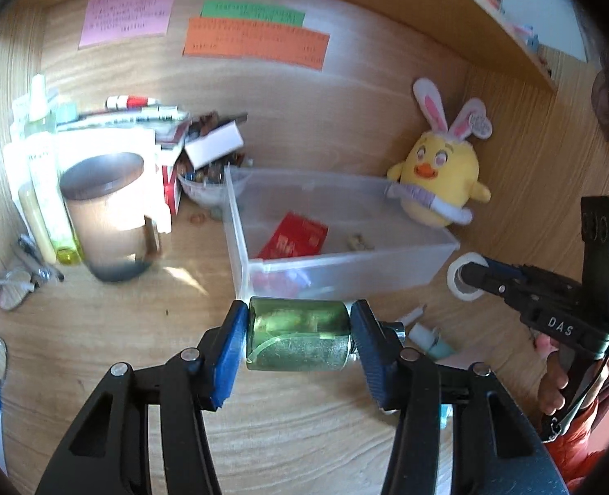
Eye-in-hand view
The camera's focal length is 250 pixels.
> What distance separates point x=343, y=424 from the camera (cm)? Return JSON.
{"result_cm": 16.4}
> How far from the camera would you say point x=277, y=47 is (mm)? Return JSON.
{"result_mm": 277}
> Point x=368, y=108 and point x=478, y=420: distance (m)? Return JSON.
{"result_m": 0.451}
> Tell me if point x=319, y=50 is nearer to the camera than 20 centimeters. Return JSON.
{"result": false}
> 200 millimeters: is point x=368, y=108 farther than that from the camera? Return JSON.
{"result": true}
